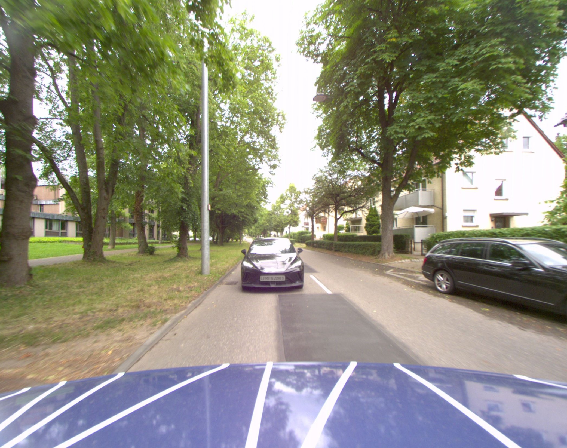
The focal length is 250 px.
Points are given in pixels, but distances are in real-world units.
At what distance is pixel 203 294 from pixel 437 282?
6.29 metres

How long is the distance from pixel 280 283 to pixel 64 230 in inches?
1653

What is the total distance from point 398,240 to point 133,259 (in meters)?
19.4

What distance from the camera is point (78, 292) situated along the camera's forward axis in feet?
21.7

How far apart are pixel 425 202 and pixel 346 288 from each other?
1586 centimetres

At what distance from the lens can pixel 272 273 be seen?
6.44 metres

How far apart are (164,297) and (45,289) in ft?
13.0

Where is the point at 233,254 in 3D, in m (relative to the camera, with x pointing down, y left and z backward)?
(2.56, 4.19, -20.16)

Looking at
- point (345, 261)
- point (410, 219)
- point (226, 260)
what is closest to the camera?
point (226, 260)

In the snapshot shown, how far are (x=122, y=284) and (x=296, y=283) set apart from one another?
5597mm

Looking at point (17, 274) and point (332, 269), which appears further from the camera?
point (332, 269)

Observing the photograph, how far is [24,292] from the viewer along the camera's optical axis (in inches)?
232

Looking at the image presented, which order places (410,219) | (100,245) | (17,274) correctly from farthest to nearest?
(410,219)
(100,245)
(17,274)

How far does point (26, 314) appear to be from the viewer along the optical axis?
444cm

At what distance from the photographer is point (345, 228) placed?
3606 cm

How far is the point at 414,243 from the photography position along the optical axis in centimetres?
1870

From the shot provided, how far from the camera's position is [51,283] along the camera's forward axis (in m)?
7.81

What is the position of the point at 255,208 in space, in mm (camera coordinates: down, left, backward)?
(-2496, 4566, -40065)

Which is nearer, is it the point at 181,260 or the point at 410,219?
the point at 181,260

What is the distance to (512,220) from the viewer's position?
20.1 m

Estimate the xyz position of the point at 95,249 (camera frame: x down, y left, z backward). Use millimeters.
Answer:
(1281, 9211, -11600)

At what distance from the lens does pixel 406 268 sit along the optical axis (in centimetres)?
1249

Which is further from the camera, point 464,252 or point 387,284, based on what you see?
point 387,284
